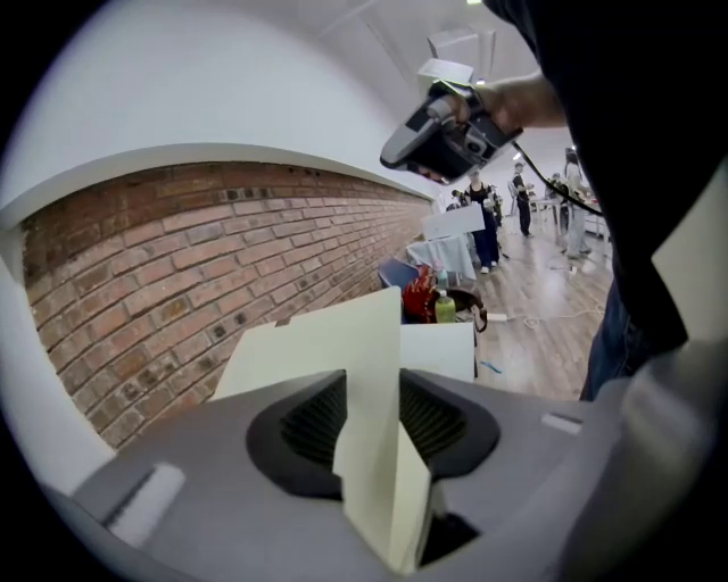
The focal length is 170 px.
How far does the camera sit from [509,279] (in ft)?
5.80

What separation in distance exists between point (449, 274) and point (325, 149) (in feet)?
5.04

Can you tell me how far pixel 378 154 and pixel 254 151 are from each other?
1.14m

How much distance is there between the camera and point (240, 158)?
1.378 feet

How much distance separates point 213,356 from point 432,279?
1.08 metres

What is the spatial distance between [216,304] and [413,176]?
2732 millimetres

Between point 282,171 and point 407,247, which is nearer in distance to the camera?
point 282,171

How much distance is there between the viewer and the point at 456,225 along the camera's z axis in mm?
1470

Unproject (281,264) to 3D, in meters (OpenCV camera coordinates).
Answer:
(-0.333, -0.096, 0.625)

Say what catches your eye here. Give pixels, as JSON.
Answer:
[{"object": "folder", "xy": [284, 352]}, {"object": "cover", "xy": [375, 432]}]

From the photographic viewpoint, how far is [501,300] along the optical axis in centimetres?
148.0

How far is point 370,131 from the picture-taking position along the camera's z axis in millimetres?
1148

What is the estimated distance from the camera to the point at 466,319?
2.752 feet

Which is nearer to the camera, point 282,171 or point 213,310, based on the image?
point 213,310

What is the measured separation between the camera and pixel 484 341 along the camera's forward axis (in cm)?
112.2

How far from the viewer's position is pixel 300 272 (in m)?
0.70

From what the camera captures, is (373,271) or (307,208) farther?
(373,271)

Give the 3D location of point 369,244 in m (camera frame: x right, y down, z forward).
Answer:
(0.019, -0.313, 1.195)
